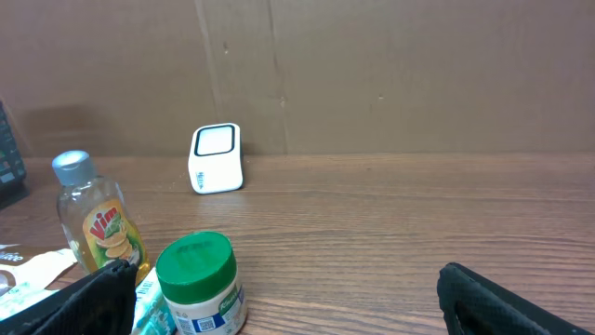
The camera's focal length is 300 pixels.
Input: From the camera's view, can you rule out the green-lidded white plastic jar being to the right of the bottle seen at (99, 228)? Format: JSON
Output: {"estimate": "no"}
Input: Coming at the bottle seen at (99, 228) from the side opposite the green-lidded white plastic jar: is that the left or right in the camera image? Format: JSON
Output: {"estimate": "left"}
